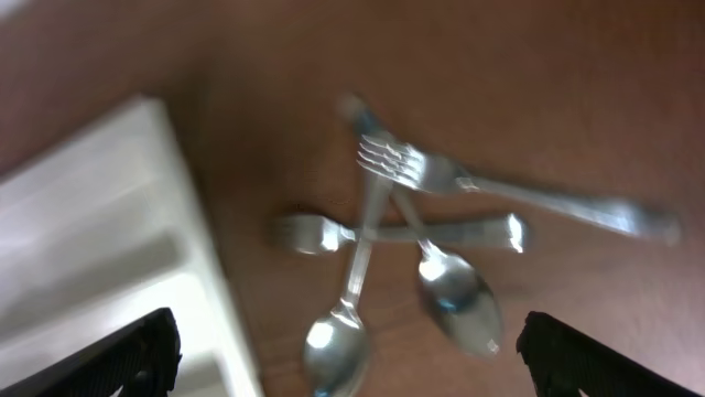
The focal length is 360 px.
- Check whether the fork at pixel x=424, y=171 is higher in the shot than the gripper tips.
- Yes.
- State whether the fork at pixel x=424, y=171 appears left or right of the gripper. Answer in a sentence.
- To center on the fork at pixel x=424, y=171, the arm must translate right.
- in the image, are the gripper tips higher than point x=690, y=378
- Yes.
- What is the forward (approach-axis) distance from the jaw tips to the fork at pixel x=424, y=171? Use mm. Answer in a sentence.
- The remaining forward travel before the fingers are even with the fork at pixel x=424, y=171 is 153 mm.
